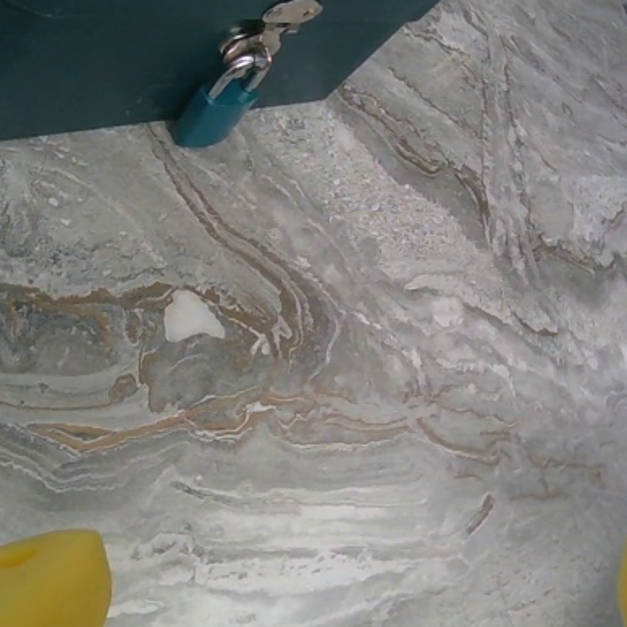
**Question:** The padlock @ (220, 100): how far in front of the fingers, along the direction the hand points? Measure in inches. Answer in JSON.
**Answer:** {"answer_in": 6.0}

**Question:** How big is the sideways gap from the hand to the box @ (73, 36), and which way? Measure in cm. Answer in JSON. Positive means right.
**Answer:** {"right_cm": -6.8}

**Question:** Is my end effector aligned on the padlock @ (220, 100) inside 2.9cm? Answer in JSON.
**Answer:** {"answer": false}

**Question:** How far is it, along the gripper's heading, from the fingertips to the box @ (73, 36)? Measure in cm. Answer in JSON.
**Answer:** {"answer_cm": 9.7}

